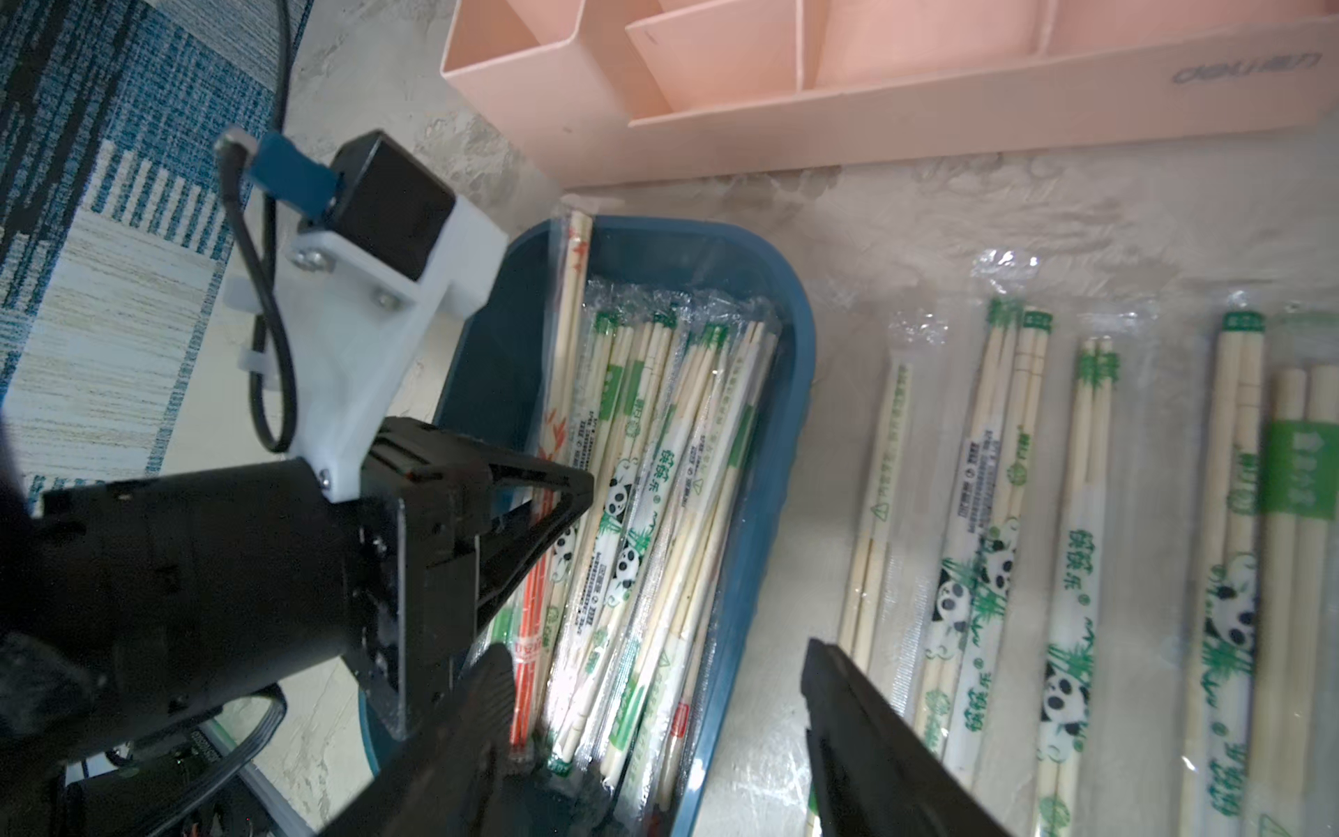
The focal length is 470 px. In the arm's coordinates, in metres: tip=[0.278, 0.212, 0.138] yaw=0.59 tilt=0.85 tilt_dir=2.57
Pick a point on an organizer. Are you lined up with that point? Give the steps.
Organizer: at (625, 91)
Spot straight below the gripper: (740, 646)
Gap right in the picture ≈ -0.044 m
Gap up in the picture ≈ 0.220 m
Picture right, in the arm's axes = (cos(yaw), sin(yaw)) = (cos(0.59), sin(0.59)) = (0.831, 0.556)
Picture up, in the arm's axes = (-sin(yaw), cos(yaw)) = (-0.556, 0.831)
Move = gap right · picture right + gap up · picture up = -0.044 · (0.831, 0.556) + 0.220 · (-0.556, 0.831) = (-0.159, 0.158) m
Goal = tip + move = (0.278, 0.212) + (-0.159, 0.158) = (0.119, 0.370) m
Length of the move = √((-0.159)² + 0.158²) = 0.224 m
Lined up (within 0.02 m)? 0.224 ≥ 0.02, so no
